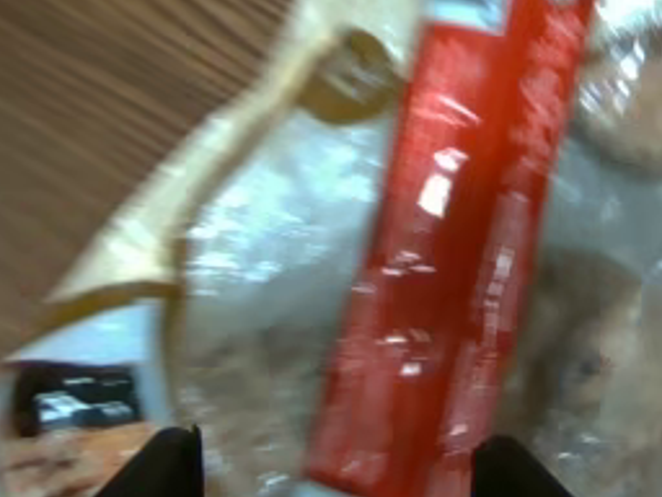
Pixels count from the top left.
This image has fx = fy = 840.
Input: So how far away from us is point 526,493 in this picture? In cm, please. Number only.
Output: 7.8
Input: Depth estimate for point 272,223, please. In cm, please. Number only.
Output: 17.1
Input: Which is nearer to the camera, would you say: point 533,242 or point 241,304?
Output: point 533,242
